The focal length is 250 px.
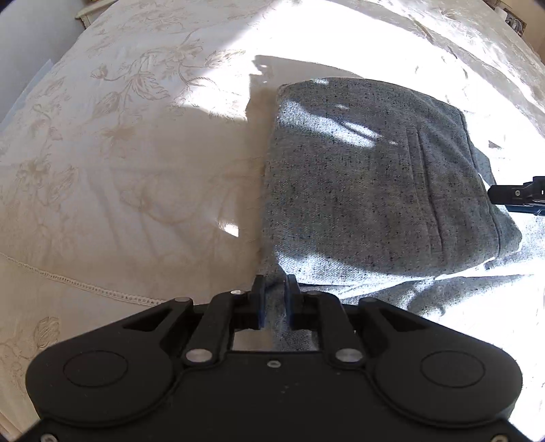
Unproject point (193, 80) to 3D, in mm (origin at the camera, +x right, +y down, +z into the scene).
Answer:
(-106, -186, 281)

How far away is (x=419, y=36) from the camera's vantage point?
34.8 cm

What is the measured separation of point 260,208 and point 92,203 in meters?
0.182

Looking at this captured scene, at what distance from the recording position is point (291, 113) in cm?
21.6

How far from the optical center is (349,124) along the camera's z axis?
0.688 ft

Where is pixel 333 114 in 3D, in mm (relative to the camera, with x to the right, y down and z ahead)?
(53, -99, 213)

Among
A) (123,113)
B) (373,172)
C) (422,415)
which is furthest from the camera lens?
(123,113)

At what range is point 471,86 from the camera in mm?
329

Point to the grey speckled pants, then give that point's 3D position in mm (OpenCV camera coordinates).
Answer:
(368,190), at (73, -25, 188)

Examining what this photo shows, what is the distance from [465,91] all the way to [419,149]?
11.66 inches

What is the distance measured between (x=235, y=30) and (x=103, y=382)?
1.483ft

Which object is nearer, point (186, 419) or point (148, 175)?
point (186, 419)

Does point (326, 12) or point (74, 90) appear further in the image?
point (326, 12)

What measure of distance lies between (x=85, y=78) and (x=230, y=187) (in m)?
0.373

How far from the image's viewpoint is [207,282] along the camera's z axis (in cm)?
19.6

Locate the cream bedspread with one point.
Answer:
(136,142)

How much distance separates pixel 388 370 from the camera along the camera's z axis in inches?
1.97

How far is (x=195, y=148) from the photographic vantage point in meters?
0.243

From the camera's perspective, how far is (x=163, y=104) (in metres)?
0.260
